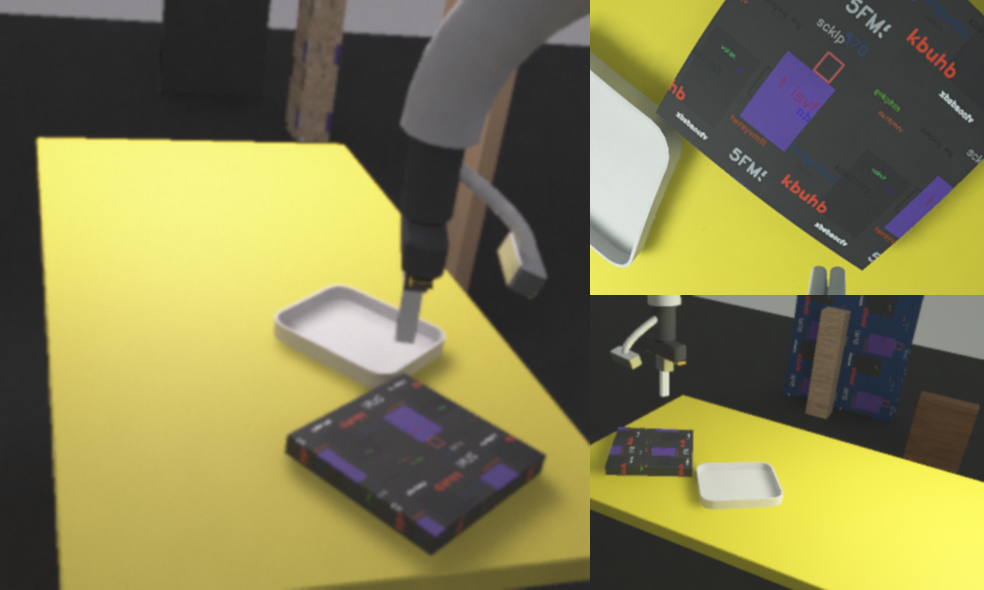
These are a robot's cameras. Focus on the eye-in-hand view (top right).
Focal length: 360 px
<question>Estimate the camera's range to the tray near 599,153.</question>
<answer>Close to 29.7 centimeters.</answer>
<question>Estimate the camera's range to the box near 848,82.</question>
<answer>Close to 20.3 centimeters.</answer>
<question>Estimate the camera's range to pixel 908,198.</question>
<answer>Close to 22.0 centimeters.</answer>
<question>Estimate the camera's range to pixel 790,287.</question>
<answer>Close to 30.3 centimeters.</answer>
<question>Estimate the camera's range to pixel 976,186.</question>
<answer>Close to 23.1 centimeters.</answer>
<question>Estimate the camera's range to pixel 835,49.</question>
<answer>Close to 19.8 centimeters.</answer>
